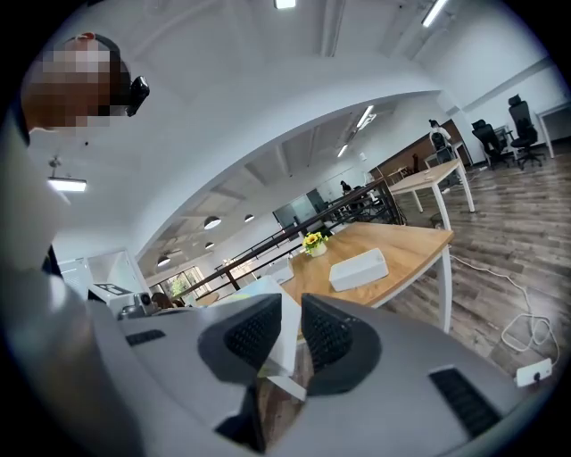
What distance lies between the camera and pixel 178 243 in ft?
16.557

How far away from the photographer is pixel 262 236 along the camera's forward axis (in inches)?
278.67

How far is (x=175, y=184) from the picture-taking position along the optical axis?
1655mm

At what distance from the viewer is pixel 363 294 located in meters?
0.391

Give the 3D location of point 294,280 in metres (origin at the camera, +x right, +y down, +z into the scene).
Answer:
(0.022, 0.339, 0.795)

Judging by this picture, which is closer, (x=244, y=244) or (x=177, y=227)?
(x=177, y=227)

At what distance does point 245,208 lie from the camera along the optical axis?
22.959 feet

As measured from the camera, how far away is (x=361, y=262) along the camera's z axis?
52.5 centimetres

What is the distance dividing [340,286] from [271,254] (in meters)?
6.954

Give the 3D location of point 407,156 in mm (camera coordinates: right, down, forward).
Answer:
(4369, -2616, 3782)

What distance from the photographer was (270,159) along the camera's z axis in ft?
15.938

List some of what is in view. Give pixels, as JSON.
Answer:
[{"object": "packet", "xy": [284, 323]}]

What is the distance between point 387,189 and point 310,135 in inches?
153.79

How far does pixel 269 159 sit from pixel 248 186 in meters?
1.827

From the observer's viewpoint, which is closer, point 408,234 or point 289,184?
point 408,234

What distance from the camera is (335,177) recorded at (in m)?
7.020

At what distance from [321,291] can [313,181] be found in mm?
7180

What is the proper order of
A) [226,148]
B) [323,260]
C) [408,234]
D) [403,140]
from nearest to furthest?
[408,234] → [323,260] → [226,148] → [403,140]
